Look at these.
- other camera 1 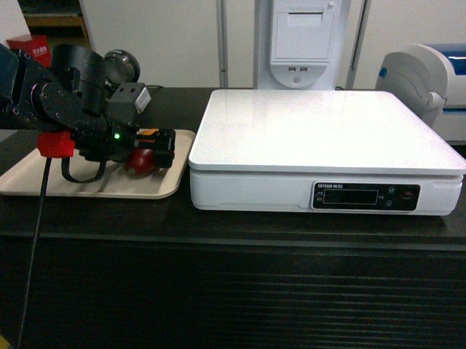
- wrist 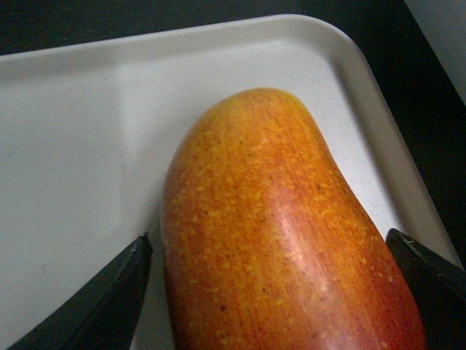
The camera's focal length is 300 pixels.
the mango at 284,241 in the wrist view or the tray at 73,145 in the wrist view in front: The mango
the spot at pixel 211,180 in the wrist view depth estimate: 0.070 metres
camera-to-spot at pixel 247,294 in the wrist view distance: 0.060 metres
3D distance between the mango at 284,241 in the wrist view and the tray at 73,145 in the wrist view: 0.104 metres
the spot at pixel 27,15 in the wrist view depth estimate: 0.144 metres
